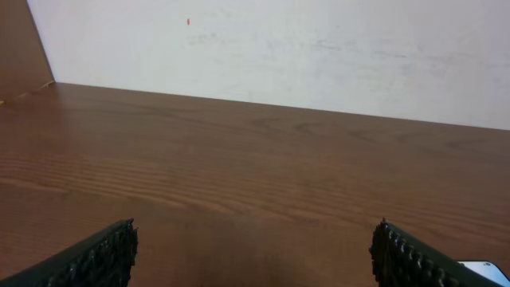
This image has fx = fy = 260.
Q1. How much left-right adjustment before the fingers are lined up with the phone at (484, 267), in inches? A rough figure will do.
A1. 9 in to the right

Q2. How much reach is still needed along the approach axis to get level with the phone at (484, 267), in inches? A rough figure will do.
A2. 4 in

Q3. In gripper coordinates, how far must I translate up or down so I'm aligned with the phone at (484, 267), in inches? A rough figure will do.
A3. 6 in down

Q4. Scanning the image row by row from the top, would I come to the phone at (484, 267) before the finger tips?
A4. no

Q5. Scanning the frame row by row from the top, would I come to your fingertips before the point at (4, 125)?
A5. no

